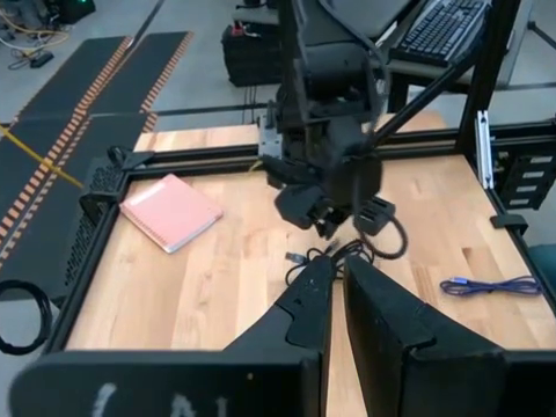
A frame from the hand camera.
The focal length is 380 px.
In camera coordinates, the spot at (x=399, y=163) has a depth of 79 centimeters.
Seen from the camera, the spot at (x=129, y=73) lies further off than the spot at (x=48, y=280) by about 142 centimeters.
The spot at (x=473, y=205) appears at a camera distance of 69 centimeters.
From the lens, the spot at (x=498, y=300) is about 55 centimeters away.
